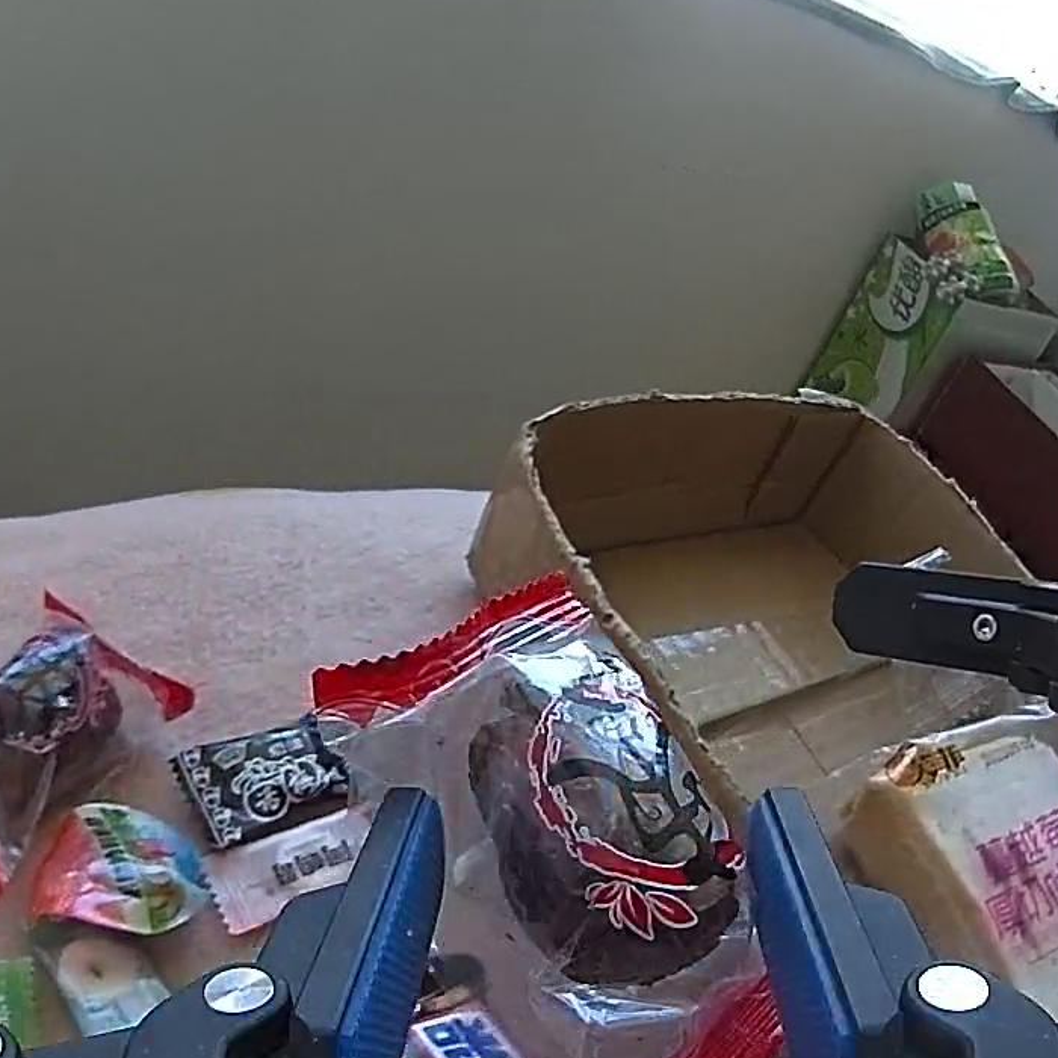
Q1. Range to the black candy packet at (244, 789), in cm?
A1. 21.6

